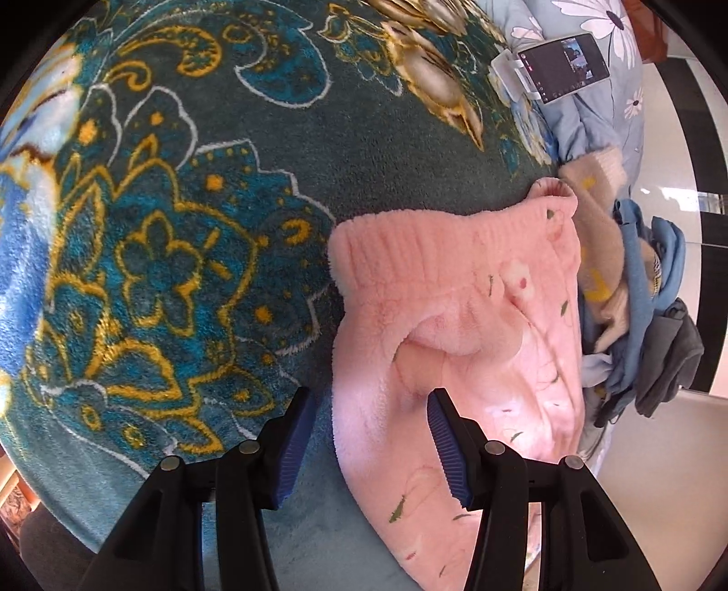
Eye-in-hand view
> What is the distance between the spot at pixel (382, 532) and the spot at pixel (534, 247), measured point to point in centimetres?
22.9 cm.
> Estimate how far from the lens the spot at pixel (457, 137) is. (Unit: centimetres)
16.9 cm.
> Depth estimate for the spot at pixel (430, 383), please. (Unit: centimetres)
13.3 cm.
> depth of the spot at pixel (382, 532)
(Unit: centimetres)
13.5 cm.
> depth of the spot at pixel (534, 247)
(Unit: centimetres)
18.8 cm.
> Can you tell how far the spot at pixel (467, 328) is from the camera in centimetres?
12.1 cm.
